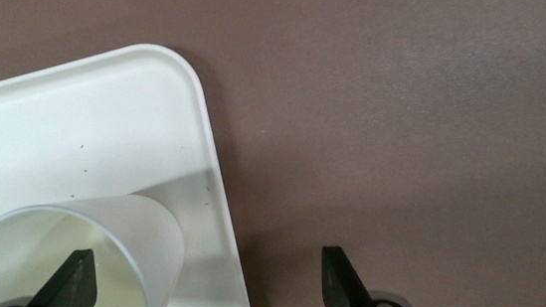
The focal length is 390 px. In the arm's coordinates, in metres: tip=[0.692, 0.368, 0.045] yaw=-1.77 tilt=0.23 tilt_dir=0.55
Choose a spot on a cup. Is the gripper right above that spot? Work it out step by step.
Cup: at (133, 234)
Going straight down, the gripper lands at: (225, 230)
Offset right in the picture ≈ -0.025 m
Offset up in the picture ≈ 0.013 m
Picture right, in the arm's axes = (cos(yaw), sin(yaw)) = (cos(-1.77), sin(-1.77)) = (-0.198, -0.980)
Picture up, in the arm's axes = (-sin(yaw), cos(yaw)) = (0.980, -0.198)
Move = offset right × picture right + offset up × picture up = -0.025 × (-0.198, -0.980) + 0.013 × (0.980, -0.198) = (0.018, 0.022) m
Goal = tip + move = (0.692, 0.368) + (0.018, 0.022) = (0.710, 0.390) m
Distance to move = √(0.018² + 0.022²) = 0.028 m
Lined up (within 0.02 m)? 0.028 ≥ 0.02, so no
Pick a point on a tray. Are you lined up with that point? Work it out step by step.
Tray: at (110, 123)
Going straight down, the gripper lands at: (225, 230)
Offset right in the picture ≈ -0.065 m
Offset up in the picture ≈ 0.058 m
Picture right, in the arm's axes = (cos(yaw), sin(yaw)) = (cos(-1.77), sin(-1.77)) = (-0.198, -0.980)
Picture up, in the arm's axes = (-sin(yaw), cos(yaw)) = (0.980, -0.198)
Move = offset right × picture right + offset up × picture up = -0.065 × (-0.198, -0.980) + 0.058 × (0.980, -0.198) = (0.070, 0.052) m
Goal = tip + move = (0.692, 0.368) + (0.070, 0.052) = (0.762, 0.420) m
Distance to move = √(0.070² + 0.052²) = 0.087 m
Lined up (within 0.02 m)? 0.087 ≥ 0.02, so no
